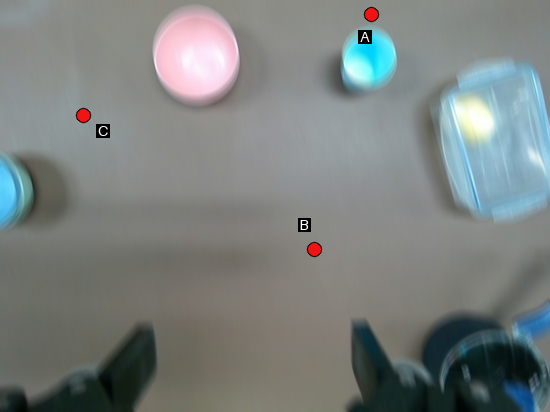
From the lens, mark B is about 60 cm away.
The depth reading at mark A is 55 cm.
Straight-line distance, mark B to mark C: 48 cm.
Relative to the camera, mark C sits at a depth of 59 cm.
